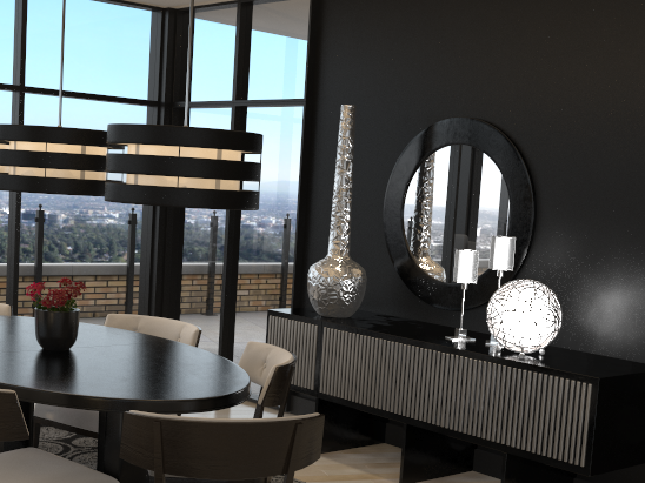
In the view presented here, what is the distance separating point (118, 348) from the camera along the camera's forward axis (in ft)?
14.4

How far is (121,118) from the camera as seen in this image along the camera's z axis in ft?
25.0

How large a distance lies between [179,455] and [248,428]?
0.74 ft

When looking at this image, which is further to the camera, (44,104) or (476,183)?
(44,104)

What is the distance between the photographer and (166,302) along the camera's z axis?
7842 millimetres

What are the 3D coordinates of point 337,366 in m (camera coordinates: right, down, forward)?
(0.08, 0.68, 5.66)

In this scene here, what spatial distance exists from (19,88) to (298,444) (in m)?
4.62

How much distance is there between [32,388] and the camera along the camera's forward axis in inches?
137

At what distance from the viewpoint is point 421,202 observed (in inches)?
236

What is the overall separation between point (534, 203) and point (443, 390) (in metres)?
1.11

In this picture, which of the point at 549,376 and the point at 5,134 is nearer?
the point at 5,134

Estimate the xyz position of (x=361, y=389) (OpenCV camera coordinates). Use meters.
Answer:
(0.21, 0.79, 5.51)

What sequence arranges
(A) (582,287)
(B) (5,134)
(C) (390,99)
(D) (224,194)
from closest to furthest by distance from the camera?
(D) (224,194), (B) (5,134), (A) (582,287), (C) (390,99)

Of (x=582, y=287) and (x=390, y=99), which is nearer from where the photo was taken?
(x=582, y=287)

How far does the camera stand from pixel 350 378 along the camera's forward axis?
5578 mm

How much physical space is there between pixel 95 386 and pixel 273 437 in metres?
0.80

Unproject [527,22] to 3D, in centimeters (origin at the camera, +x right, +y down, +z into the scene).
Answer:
(106, -113, 551)

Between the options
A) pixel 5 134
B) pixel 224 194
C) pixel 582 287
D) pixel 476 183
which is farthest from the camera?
pixel 476 183

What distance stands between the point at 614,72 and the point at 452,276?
1410mm

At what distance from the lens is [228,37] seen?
7.35 metres

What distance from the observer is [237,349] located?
7259 mm

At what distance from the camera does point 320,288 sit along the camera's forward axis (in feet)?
19.3

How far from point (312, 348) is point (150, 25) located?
10.3ft
